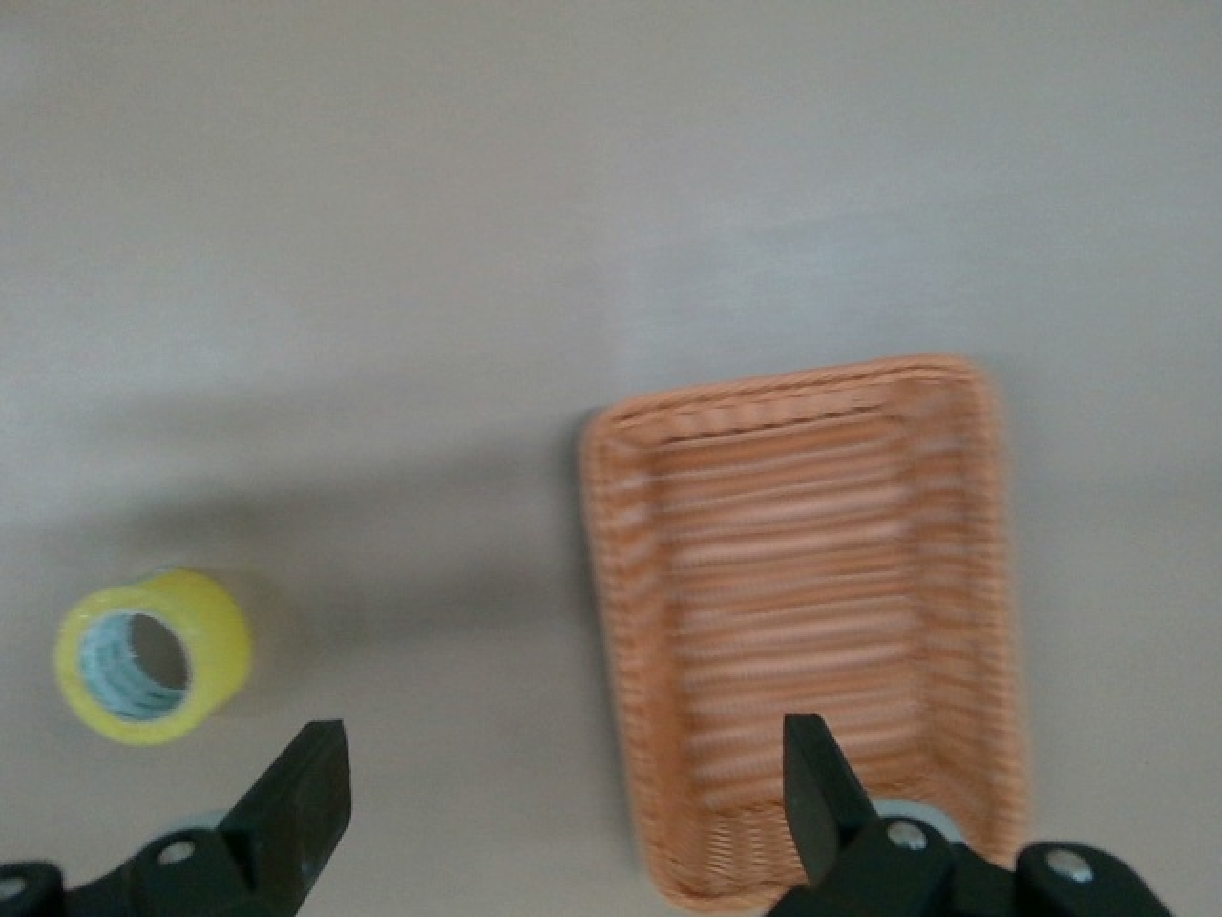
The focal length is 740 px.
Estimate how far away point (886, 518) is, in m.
0.498
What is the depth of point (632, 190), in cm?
48.1
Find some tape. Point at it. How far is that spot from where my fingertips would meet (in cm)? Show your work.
Where the fingertips would meet: at (566, 730), depth ≈ 16.4 cm
Tape: at (155, 650), depth ≈ 51.5 cm
Ahead = object depth - fingertip depth = 51.5 - 16.4 = 35.1 cm
Right of the fingertips ≈ -31.2 cm
Down from the fingertips ≈ 7.3 cm
Distance = √(ahead² + right² + down²) = √(35.1² + (-31.2)² + 7.3²) = 47.5 cm
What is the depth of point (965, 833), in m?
0.489
